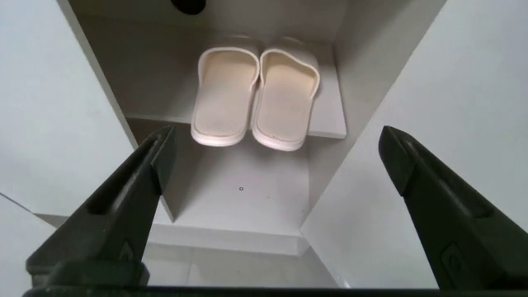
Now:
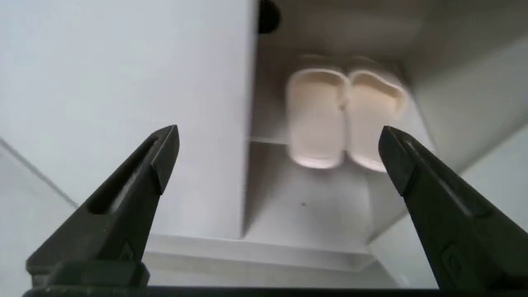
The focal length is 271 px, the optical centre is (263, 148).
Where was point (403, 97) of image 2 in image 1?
[316, 77]
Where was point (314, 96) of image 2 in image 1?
[227, 75]
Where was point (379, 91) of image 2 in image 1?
[295, 71]
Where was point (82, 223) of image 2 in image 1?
on the gripper
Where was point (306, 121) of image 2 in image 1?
[214, 100]
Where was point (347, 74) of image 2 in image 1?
[261, 53]
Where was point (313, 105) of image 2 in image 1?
[224, 84]
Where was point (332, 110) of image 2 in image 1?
[242, 89]
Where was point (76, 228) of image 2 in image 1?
on the gripper
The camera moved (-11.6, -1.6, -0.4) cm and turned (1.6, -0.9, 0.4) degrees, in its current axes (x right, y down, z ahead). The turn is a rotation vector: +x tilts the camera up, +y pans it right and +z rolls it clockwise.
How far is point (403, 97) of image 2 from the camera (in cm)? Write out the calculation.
Same point in image 1: (316, 77)
Lens distortion: small
Corrected for the turn = (316, 77) rotated by (-1.6, 0.9, -0.4) degrees = (320, 84)
Parallax in x = 320 - 403 = -83 px
Pixels from centre = 320 - 263 = 57 px
Depth = (focal length × move right - pixels from centre × move ahead) / parallax = (271 × (-11.6) - 57 × (-0.4)) / (-83) = (-3143.6 - (-22.8)) / (-83) = -3120.8 / (-83) = 37.6 cm
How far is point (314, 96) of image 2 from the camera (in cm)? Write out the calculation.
Same point in image 1: (227, 75)
Lens distortion: small
Corrected for the turn = (227, 75) rotated by (-1.6, 0.9, -0.4) degrees = (231, 83)
Parallax in x = 231 - 314 = -83 px
Pixels from centre = 231 - 263 = -32 px
Depth = (focal length × move right - pixels from centre × move ahead) / parallax = (271 × (-11.6) - (-32) × (-0.4)) / (-83) = (-3143.6 - 12.8) / (-83) = -3156.4 / (-83) = 38.0 cm
